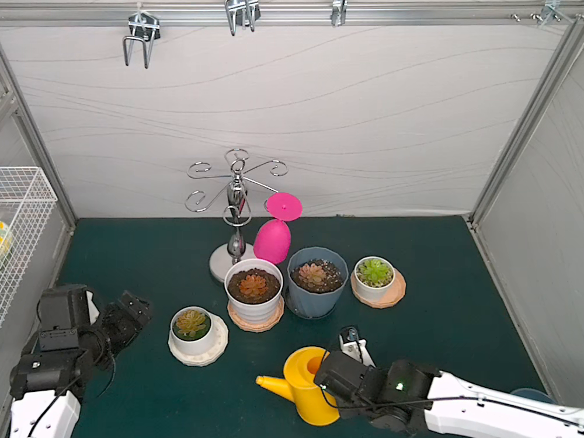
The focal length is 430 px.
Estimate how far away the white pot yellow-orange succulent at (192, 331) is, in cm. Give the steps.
Physical size ≈ 9.8 cm
Edge pixels: (170, 331), (215, 331)
Size in pixels = 215 − 170 = 45 px
Distance from the camera = focal length × physical size / size in pixels = 430 × 9.8 / 45 = 93.6 cm
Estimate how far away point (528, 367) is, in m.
0.958
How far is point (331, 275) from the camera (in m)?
1.004
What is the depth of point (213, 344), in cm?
97.5
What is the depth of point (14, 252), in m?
0.683
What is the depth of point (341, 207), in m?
1.247
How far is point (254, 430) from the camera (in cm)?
86.0
